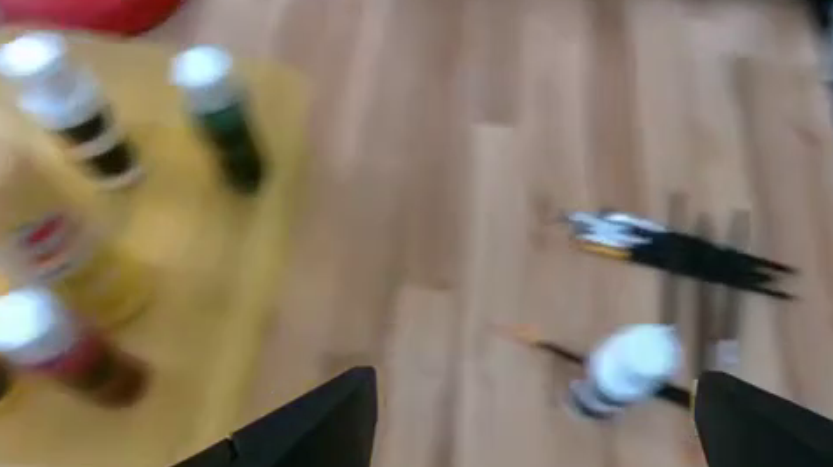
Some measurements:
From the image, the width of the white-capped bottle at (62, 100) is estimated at 36 millimetres.
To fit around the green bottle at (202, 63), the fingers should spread 29 millimetres.
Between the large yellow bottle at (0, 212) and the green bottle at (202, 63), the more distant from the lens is the green bottle.
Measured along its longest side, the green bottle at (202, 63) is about 93 millimetres.
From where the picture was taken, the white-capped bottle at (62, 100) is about 305 millimetres away.
